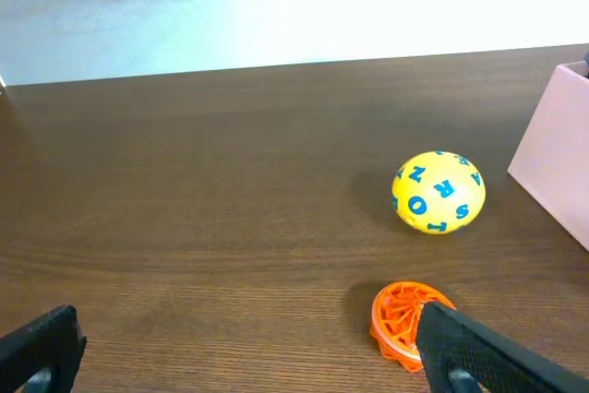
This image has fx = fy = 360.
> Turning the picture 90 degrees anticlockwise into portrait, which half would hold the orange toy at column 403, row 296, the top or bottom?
top
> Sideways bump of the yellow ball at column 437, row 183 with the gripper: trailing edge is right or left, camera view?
left
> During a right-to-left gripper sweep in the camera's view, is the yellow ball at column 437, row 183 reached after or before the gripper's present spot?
before
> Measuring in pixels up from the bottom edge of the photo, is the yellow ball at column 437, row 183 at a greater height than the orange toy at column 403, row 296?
yes
